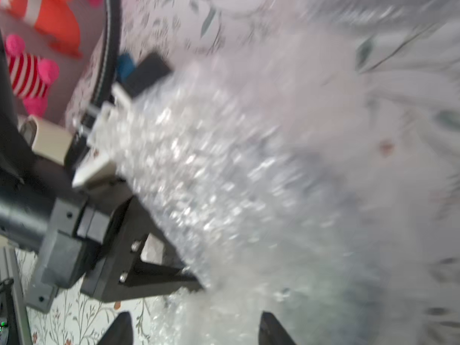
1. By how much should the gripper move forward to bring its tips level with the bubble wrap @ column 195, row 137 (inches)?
1.9 in
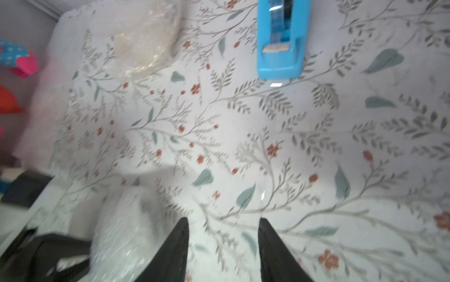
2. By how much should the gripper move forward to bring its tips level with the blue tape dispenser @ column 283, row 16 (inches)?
5.5 in
